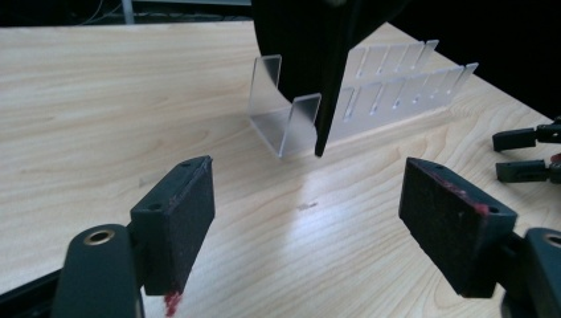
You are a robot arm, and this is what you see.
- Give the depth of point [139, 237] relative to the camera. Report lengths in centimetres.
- 6.8 centimetres.
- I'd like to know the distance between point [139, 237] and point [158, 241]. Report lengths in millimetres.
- 4 millimetres.
